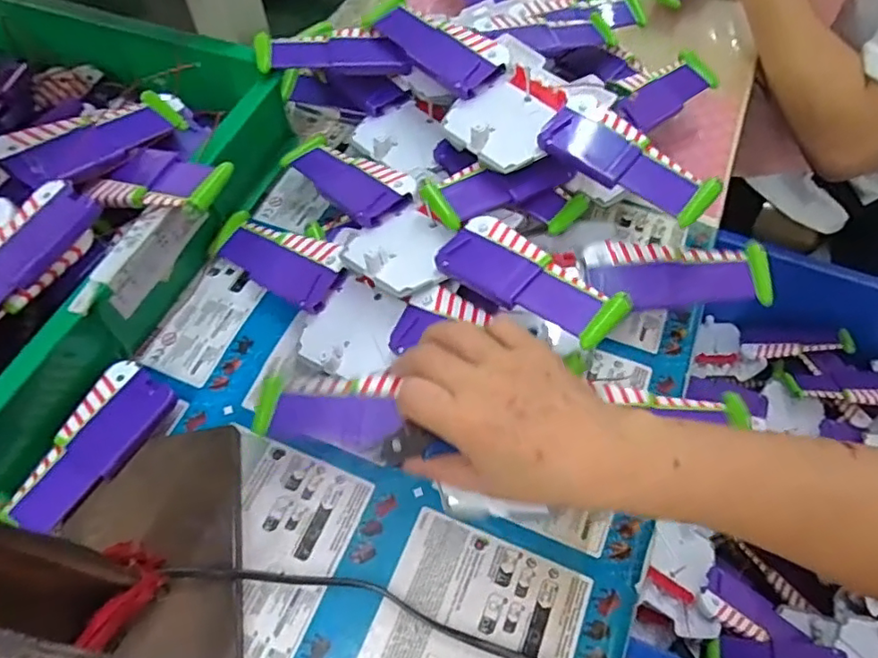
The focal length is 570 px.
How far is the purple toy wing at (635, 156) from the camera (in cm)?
38.4
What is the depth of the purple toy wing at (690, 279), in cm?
39.8
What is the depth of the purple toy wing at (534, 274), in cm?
34.7
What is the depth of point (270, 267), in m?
0.422
